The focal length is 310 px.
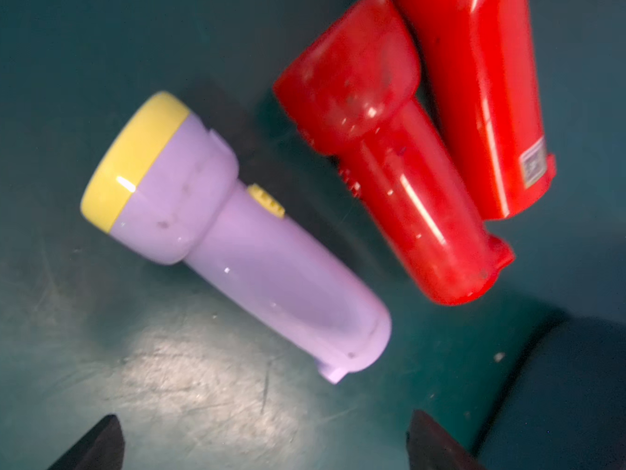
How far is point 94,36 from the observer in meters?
0.101

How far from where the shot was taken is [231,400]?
0.145 meters

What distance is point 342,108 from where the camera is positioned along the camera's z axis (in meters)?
0.100

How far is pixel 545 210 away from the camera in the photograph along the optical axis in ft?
0.655

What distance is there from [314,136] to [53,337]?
12.6cm

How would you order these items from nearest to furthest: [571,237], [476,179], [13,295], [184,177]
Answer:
[184,177] < [13,295] < [476,179] < [571,237]

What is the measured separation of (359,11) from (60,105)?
106mm

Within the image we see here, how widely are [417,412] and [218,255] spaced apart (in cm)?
7.4

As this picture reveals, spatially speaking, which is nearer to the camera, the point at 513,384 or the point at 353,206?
the point at 353,206

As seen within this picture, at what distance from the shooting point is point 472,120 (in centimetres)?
13.5

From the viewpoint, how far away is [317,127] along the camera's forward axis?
106 millimetres

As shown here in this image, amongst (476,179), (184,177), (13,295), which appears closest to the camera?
(184,177)

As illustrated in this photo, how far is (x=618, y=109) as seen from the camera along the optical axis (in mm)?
207

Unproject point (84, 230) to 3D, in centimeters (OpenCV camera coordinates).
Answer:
(-8.9, -0.1, 10.9)

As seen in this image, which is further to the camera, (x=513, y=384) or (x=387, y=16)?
(x=513, y=384)

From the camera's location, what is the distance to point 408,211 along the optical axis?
12.4cm

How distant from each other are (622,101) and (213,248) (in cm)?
24.3

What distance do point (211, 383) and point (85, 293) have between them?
0.218 feet

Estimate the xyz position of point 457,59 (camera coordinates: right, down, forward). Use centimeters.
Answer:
(5.2, -6.0, 12.4)

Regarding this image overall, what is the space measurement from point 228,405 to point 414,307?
0.348 feet

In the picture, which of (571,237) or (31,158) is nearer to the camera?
(31,158)

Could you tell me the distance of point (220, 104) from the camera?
0.122 metres

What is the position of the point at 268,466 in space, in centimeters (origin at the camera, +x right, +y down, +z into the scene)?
(-2.4, 11.2, 15.9)
